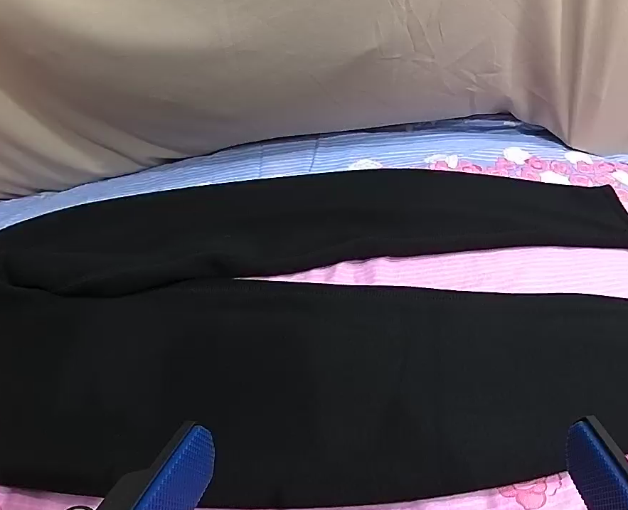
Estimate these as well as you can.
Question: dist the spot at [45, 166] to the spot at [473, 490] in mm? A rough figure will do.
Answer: 666mm

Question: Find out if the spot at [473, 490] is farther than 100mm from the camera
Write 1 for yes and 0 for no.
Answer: 1

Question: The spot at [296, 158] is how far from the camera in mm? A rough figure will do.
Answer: 548mm

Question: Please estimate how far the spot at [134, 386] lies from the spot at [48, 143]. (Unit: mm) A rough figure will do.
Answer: 457mm

